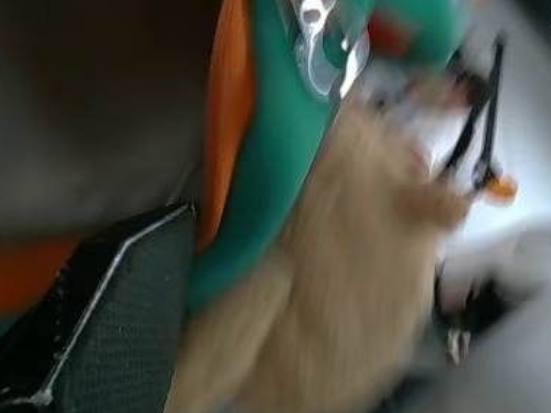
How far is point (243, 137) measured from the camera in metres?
0.099

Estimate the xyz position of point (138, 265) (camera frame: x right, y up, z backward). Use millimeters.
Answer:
(-18, -8, -81)

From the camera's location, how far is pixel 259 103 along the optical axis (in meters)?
0.099

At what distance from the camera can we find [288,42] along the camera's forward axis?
99 millimetres

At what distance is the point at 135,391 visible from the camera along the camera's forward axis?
0.080 m

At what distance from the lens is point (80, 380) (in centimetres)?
6.6

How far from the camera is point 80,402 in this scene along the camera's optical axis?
0.217ft

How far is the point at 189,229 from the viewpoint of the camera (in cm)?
10.2

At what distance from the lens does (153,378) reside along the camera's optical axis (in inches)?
3.39

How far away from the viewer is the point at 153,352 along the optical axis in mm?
86
